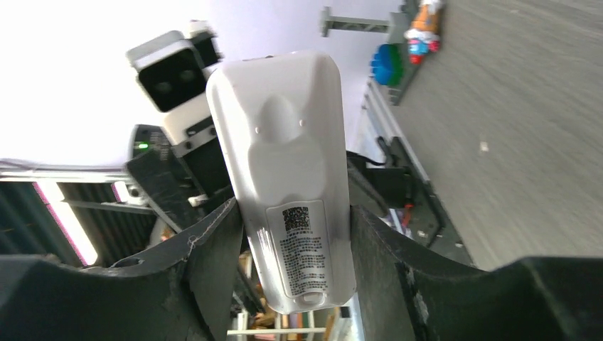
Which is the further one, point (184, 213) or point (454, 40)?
point (454, 40)

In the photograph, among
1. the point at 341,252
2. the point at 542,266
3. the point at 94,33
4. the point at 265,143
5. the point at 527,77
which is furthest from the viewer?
the point at 94,33

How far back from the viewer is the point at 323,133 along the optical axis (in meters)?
0.117

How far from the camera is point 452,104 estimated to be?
37.4cm

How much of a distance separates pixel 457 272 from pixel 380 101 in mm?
593

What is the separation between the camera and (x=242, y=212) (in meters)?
0.133

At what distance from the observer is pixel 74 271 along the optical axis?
42 millimetres

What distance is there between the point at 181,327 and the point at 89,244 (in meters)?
3.874

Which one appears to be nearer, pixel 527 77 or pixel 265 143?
pixel 265 143

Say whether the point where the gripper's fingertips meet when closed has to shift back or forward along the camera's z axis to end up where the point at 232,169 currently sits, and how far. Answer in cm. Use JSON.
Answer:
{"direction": "back", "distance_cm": 2.6}

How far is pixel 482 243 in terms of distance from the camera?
314 millimetres

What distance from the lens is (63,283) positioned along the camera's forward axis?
40 millimetres

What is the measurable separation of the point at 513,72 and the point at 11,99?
87.2cm

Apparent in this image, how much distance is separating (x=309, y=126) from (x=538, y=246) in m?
0.246

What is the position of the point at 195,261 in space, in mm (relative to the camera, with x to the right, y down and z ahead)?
(-28, 23, 80)

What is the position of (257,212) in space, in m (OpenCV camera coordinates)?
(-0.019, 0.017, 0.128)

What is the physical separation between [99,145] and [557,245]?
2.794ft

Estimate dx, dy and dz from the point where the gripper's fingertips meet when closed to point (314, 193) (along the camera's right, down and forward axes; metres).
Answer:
(0.008, -0.008, -0.025)

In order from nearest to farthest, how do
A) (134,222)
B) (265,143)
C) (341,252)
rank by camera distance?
(265,143)
(341,252)
(134,222)

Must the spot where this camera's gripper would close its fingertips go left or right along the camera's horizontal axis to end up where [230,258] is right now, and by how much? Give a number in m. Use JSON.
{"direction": "left", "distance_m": 0.025}

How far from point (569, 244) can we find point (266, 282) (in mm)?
226

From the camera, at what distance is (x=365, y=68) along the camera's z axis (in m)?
0.670

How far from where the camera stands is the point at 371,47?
0.636m

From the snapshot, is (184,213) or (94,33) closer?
(184,213)

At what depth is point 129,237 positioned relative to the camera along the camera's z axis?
3.489 metres

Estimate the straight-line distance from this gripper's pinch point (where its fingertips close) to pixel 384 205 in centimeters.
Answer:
6.3

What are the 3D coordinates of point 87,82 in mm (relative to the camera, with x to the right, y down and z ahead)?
(-441, -182, 620)
